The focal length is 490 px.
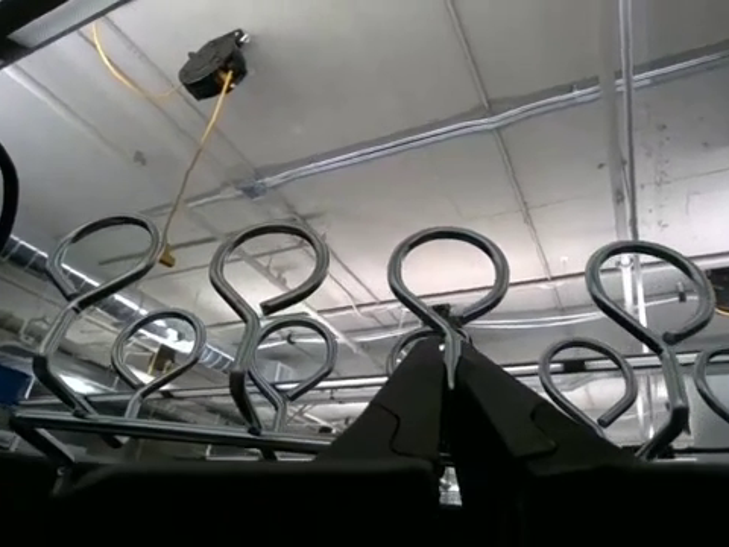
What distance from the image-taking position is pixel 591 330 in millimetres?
3919

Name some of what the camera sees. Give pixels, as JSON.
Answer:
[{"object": "rings", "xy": [450, 277]}]

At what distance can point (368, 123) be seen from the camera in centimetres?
263.2

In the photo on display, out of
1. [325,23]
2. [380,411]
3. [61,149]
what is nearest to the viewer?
[380,411]

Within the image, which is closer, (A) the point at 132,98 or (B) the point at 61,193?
(A) the point at 132,98

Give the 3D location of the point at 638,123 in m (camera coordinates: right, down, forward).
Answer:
(1.374, -0.750, 2.355)

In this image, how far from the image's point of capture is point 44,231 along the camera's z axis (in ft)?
12.62

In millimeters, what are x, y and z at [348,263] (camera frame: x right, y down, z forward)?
(-114, -75, 3750)

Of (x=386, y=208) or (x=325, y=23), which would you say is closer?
(x=325, y=23)

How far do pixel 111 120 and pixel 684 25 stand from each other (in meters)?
2.90

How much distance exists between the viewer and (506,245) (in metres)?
3.30

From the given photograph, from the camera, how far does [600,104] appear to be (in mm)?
2291

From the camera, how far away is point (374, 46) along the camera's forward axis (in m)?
2.25

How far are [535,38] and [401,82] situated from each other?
644mm

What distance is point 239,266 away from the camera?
12.802ft

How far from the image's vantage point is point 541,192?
284.3 cm

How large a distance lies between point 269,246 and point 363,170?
1115mm

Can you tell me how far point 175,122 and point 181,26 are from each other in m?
0.60
